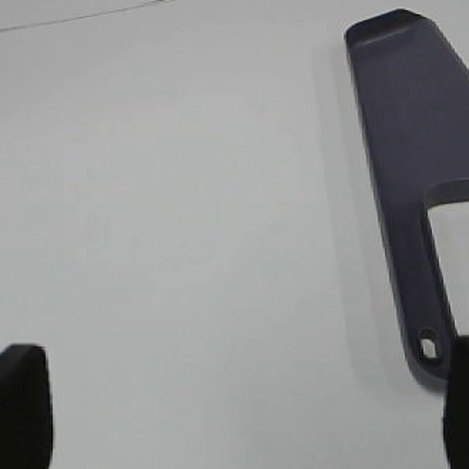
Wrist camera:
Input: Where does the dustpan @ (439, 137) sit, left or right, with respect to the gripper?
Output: Right
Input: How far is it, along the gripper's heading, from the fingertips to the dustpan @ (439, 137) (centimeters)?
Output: 38.1 centimeters
